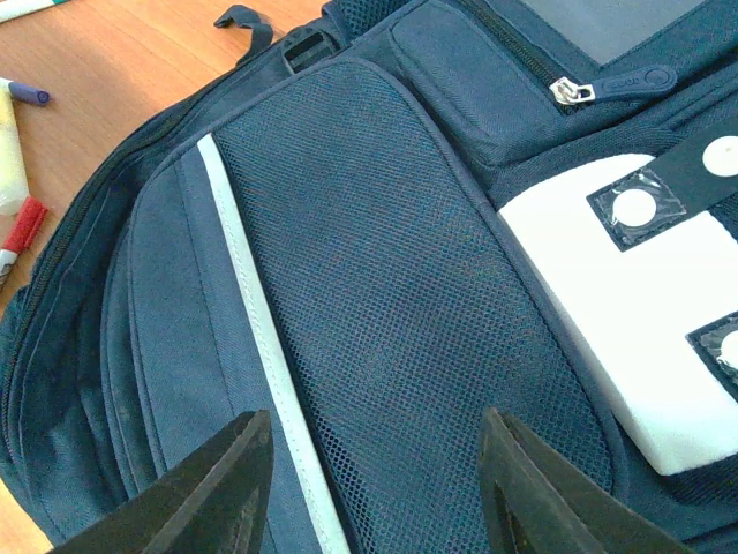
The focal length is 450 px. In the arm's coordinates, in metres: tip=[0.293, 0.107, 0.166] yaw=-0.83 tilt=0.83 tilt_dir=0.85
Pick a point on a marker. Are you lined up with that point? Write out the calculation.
Marker: at (24, 92)
Spot straight below the gripper: (398, 445)
Gap right in the image ≈ -0.303 m
Gap up in the image ≈ 0.261 m
Image right, in the arm's axes = (cos(yaw), sin(yaw)) = (cos(-0.83), sin(-0.83)) = (0.675, -0.738)
Image up, in the arm's axes = (-sin(yaw), cos(yaw)) = (0.738, 0.675)
Move = gap right · image right + gap up · image up = -0.303 · (0.675, -0.738) + 0.261 · (0.738, 0.675) = (-0.012, 0.400) m
New position = tip + move = (0.293, 0.107) + (-0.012, 0.400) = (0.281, 0.507) m
Distance to move = √((-0.012)² + 0.400²) = 0.400 m
Lined up (within 0.02 m)? 0.400 ≥ 0.02, so no
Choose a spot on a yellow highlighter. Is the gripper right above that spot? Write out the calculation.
Yellow highlighter: at (14, 184)
Spot straight below the gripper: (398, 445)
Gap right in the image ≈ -0.284 m
Gap up in the image ≈ 0.176 m
Image right, in the arm's axes = (cos(yaw), sin(yaw)) = (cos(-0.83), sin(-0.83)) = (0.675, -0.738)
Image up, in the arm's axes = (-sin(yaw), cos(yaw)) = (0.738, 0.675)
Move = gap right · image right + gap up · image up = -0.284 · (0.675, -0.738) + 0.176 · (0.738, 0.675) = (-0.062, 0.328) m
New position = tip + move = (0.293, 0.107) + (-0.062, 0.328) = (0.231, 0.435) m
Distance to move = √((-0.062)² + 0.328²) = 0.334 m
Lined up (within 0.02 m)? 0.334 ≥ 0.02, so no
